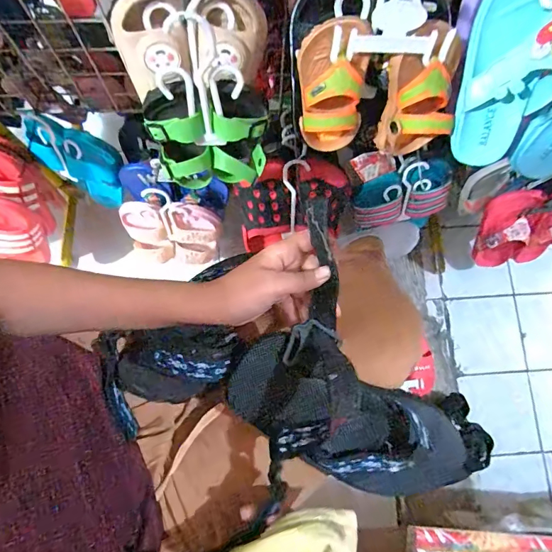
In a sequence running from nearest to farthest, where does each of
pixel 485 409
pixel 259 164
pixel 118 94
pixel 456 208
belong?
pixel 259 164, pixel 118 94, pixel 456 208, pixel 485 409

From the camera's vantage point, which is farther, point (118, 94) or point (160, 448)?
point (118, 94)

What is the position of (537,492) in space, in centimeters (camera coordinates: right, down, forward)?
(63.3, 52.5, 96.6)

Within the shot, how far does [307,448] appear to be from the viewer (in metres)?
0.35

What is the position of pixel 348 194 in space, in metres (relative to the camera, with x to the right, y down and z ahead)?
(0.132, -0.148, 0.721)

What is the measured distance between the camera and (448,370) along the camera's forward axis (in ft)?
3.41

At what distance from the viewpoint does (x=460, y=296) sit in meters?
1.09

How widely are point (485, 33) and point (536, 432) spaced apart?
3.377ft

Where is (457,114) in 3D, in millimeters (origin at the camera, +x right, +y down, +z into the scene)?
(189, -168, 414)

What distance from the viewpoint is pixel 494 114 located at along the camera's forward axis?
407 mm

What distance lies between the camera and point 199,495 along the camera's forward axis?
36.9 cm

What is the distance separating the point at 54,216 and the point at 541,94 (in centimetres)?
91.6

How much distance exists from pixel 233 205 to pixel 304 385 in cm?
47.1

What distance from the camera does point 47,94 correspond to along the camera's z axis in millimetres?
727

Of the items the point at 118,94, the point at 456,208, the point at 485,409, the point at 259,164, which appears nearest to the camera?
the point at 259,164

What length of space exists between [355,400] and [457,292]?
853 mm

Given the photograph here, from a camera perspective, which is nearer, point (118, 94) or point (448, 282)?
point (118, 94)

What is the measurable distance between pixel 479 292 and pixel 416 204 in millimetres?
441

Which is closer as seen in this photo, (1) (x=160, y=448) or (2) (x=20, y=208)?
(1) (x=160, y=448)

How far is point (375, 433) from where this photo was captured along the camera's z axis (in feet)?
1.17

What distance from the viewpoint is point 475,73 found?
0.38m

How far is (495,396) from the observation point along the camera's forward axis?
41.58 inches

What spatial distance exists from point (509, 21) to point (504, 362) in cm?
94.1
